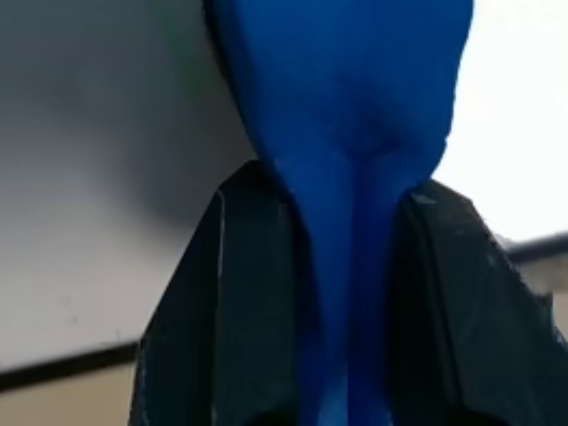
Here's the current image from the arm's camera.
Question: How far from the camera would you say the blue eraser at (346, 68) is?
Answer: 0.104 m

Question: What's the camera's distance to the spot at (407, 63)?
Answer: 0.105 m

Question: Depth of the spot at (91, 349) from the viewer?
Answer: 0.145 m

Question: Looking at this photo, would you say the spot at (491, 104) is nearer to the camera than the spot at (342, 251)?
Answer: no

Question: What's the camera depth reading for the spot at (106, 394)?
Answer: 0.161 m

